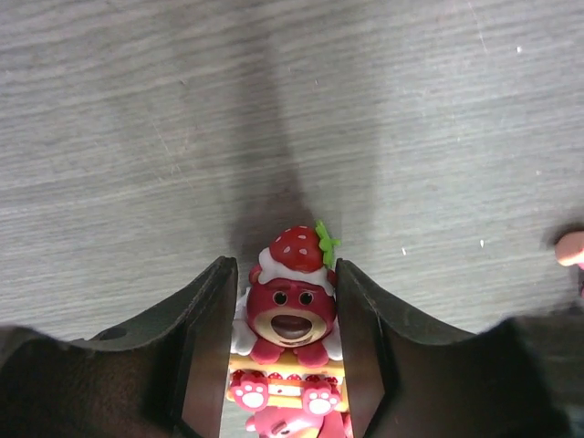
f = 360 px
Question: farther from camera: the surface at (131,300) or the surface at (416,48)?
Answer: The surface at (131,300)

Question: Checking: how far is the surface at (565,118) from the surface at (131,300)? A rough figure will do. Write numbers in words.
Answer: Twenty centimetres

Question: How far off is the surface at (260,131) from the surface at (416,48)? A rough figure will do. Write numbers in words.
Answer: Six centimetres

Question: What distance separates the surface at (69,100) from the camera? A rough figure will do. Write numbers in words.
Answer: Twelve centimetres

Question: What's the depth of the surface at (170,262) in this frame? A rough figure will do. Write numbers in words.
Answer: Sixteen centimetres

